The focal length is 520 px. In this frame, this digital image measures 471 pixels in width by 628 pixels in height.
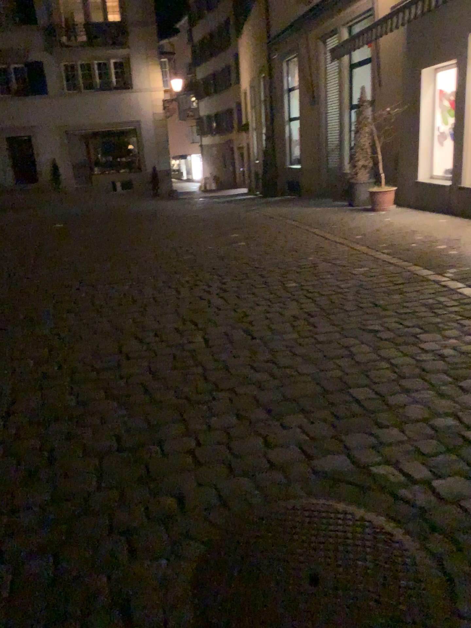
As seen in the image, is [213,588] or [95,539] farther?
[95,539]

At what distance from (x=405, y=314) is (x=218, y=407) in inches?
71.9

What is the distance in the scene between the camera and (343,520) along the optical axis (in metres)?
1.80

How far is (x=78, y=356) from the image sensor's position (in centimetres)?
337

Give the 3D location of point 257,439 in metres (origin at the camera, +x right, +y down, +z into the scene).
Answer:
(0.10, 0.59, 2.31)

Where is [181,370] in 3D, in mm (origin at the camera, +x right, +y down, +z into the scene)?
(-314, 376, 3082)

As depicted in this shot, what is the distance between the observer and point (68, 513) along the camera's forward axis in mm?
1910

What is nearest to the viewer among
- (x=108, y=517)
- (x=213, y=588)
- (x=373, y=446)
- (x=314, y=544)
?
(x=213, y=588)

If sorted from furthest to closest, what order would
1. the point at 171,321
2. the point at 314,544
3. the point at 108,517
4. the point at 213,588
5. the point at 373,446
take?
the point at 171,321 > the point at 373,446 > the point at 108,517 > the point at 314,544 > the point at 213,588

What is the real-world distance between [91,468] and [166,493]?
1.29 ft

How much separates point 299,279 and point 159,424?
278 centimetres

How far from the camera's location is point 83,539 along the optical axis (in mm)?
1778

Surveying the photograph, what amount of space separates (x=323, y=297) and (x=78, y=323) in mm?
1992

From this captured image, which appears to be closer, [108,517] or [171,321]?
[108,517]

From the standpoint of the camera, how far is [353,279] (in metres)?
4.82

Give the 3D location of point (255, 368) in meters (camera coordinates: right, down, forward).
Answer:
(0.12, 0.36, 3.05)

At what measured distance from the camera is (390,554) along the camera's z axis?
5.36 ft

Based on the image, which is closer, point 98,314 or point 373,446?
point 373,446

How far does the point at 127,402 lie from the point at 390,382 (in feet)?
4.59

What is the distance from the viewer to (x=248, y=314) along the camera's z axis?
4.04 m

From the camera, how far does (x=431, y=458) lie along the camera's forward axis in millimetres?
2119

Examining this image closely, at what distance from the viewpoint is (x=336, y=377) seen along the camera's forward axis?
113 inches

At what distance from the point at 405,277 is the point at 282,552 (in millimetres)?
3601
